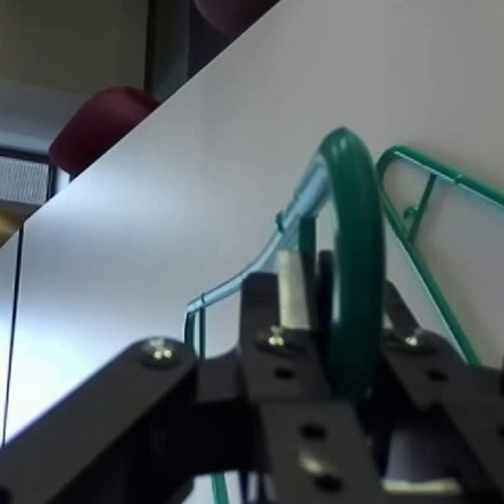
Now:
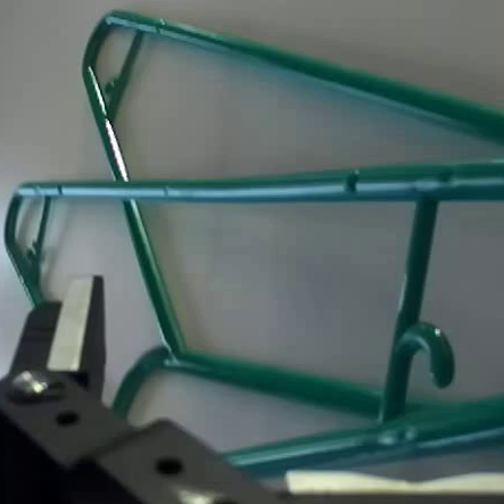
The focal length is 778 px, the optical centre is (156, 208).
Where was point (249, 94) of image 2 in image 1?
out of view
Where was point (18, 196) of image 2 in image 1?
hidden
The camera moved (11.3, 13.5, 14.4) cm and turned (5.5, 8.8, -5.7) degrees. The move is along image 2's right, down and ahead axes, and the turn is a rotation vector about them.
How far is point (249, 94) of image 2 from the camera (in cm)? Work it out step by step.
Match in image 1: out of view, so can't triangulate
Depth by eye ≈ 31.4 cm
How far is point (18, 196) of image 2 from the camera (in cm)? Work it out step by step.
Match in image 1: hidden, so can't triangulate
Depth by eye ≈ 46.2 cm
